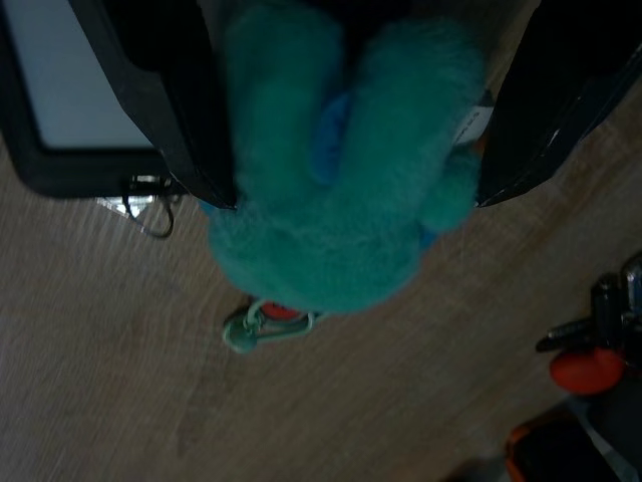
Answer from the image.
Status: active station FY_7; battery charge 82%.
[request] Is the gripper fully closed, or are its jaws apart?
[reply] Open, jaws apart
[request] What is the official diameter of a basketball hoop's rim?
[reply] 18 inches (about 46 cm)
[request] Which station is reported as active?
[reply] FY_7
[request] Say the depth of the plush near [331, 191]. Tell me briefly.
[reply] Depth: 8.9 centimetres.
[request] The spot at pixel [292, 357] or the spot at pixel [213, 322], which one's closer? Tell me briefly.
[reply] the spot at pixel [213, 322]
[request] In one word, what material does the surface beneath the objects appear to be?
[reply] Wood
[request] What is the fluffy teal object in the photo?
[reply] It is a plush toy.
